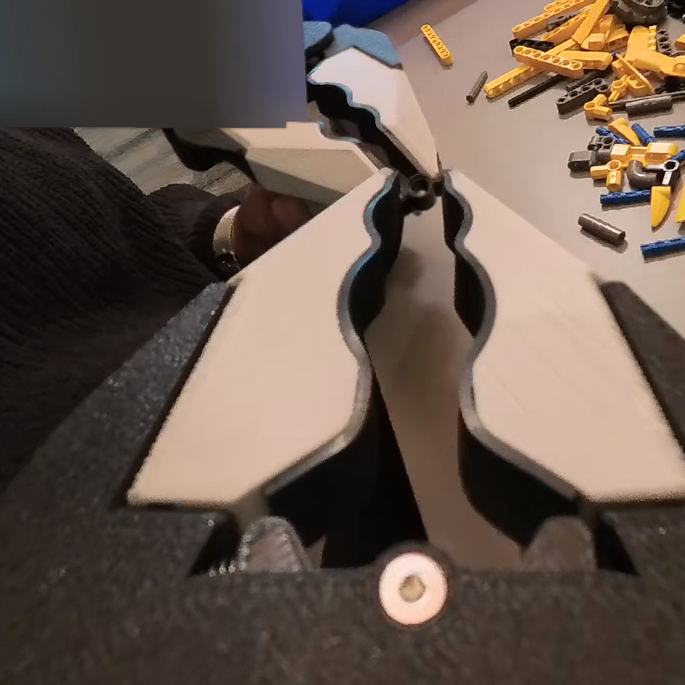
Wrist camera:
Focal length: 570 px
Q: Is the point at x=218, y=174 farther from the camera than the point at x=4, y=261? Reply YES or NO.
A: YES
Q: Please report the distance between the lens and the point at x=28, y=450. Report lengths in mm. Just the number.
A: 212
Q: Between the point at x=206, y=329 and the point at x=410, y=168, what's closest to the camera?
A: point at x=206, y=329
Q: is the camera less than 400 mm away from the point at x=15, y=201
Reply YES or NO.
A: YES
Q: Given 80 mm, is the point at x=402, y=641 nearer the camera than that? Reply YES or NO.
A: YES
